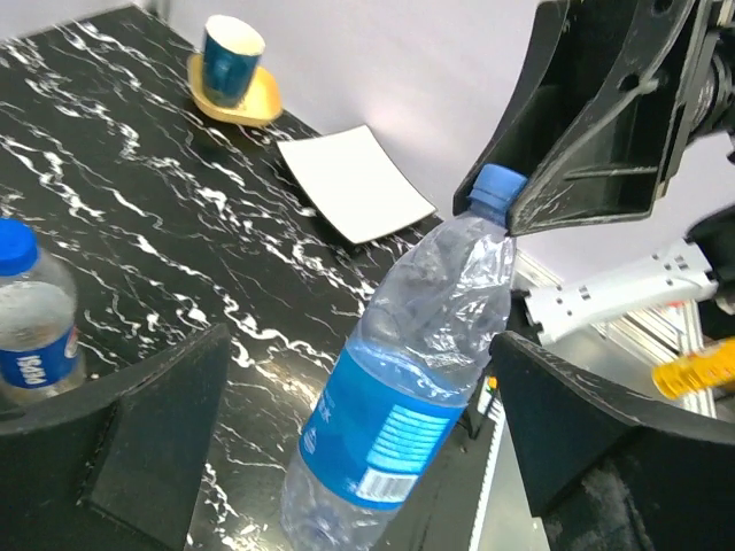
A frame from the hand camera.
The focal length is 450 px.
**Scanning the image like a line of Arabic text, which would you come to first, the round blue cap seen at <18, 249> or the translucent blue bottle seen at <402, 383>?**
The translucent blue bottle

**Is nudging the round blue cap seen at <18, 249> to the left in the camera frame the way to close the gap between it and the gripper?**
No

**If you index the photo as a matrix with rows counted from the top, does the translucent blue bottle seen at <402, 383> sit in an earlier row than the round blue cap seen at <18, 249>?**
No

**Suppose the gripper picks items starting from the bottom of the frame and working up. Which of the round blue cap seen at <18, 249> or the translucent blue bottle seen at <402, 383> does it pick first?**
The translucent blue bottle

